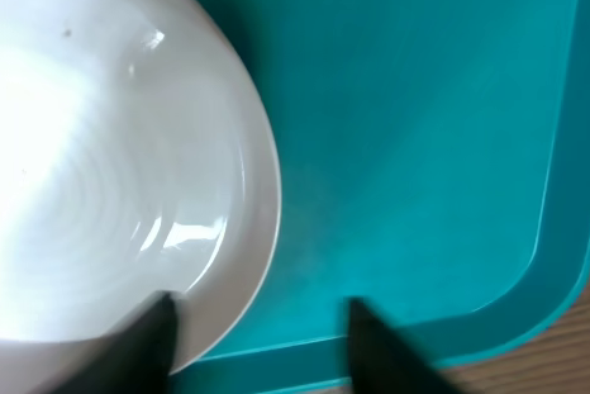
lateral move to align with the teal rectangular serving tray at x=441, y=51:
right 2.4 inches
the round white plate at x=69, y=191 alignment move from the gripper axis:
left 2.7 inches and up 0.0 inches
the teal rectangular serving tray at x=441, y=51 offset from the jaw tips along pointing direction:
2.9 inches
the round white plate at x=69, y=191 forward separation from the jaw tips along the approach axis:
2.2 inches
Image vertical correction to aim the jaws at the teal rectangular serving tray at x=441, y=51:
up
